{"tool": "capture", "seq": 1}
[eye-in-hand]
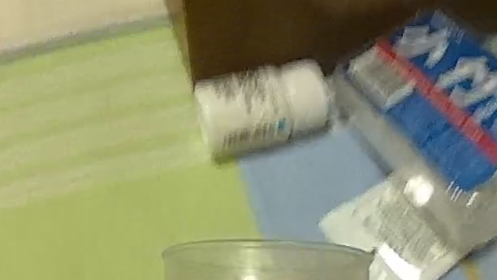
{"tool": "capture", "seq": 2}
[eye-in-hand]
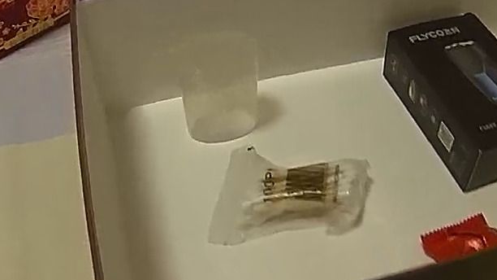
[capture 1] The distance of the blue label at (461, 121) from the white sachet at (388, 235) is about 5.1 centimeters.
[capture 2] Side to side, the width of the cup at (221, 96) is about 5.3 centimeters.
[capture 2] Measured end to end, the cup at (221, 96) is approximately 7.8 centimeters.
